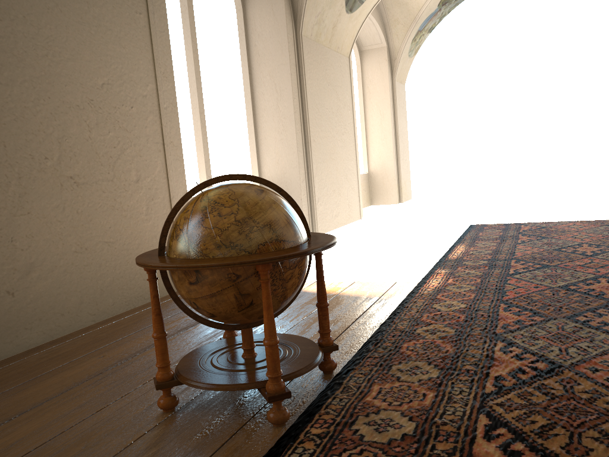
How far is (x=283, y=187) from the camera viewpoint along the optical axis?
36.0 feet

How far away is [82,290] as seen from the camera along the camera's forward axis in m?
5.49

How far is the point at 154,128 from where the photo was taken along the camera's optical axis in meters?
6.59

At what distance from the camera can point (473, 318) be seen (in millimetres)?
4593

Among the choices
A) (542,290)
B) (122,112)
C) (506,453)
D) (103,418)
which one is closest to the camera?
(506,453)

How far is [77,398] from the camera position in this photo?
3643 millimetres

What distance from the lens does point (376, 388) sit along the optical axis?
3323 mm

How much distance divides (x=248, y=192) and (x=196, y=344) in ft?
6.46

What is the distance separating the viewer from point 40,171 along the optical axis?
5.07 m

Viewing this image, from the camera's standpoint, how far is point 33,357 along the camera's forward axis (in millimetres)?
4640

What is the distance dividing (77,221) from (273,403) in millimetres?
3479

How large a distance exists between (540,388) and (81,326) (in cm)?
439

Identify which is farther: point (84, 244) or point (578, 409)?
point (84, 244)

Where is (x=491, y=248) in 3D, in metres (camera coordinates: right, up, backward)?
(2.80, -0.14, -7.89)

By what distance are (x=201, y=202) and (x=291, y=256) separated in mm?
681

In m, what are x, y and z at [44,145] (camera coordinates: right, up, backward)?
(-2.52, 0.91, -5.12)

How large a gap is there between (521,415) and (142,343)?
10.8ft

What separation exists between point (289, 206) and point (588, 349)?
91.0 inches

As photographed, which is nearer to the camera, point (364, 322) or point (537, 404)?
point (537, 404)

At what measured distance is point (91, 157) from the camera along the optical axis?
5.65 meters

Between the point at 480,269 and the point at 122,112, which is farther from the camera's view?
the point at 480,269

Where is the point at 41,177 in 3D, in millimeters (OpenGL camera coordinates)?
(-2533, 591, -5075)

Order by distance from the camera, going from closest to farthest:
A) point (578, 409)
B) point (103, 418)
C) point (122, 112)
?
point (578, 409), point (103, 418), point (122, 112)
